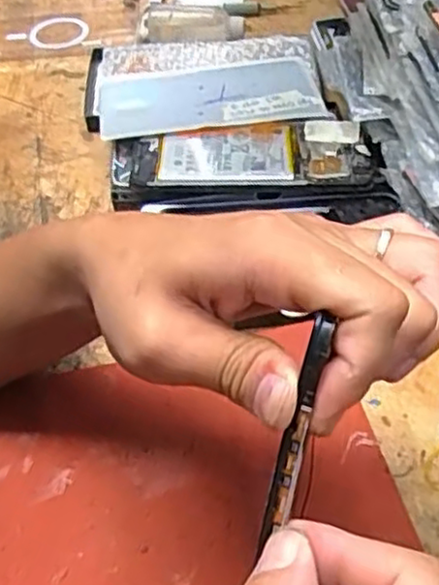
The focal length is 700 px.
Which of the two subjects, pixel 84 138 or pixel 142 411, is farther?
pixel 84 138

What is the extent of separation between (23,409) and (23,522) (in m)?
0.07

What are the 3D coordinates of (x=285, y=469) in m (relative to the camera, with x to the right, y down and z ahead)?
(0.021, 0.055, 0.225)

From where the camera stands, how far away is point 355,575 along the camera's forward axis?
208mm

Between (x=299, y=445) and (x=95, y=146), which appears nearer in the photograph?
(x=299, y=445)

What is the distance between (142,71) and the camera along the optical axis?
0.55 meters

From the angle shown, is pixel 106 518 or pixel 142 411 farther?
pixel 142 411

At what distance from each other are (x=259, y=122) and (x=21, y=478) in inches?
11.43

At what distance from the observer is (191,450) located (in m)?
0.37

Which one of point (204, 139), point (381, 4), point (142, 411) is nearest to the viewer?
point (142, 411)

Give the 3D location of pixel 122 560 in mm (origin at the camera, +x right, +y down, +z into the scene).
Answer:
(-45, 123, 334)

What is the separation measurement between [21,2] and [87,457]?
496 mm

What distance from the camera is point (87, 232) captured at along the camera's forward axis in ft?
0.93

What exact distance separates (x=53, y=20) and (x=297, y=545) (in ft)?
1.88

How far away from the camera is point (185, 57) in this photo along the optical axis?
55.6 cm

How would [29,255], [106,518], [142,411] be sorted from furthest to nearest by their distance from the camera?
[142,411] → [106,518] → [29,255]

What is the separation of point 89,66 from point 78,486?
380 mm

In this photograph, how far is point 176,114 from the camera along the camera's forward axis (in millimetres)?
519

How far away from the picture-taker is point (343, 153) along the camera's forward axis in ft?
1.61

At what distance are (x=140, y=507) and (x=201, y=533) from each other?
0.03m

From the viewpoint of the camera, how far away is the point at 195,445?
0.37 metres

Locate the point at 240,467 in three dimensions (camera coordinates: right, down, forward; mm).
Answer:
(11, 87, 360)

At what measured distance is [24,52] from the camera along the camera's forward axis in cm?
61.2
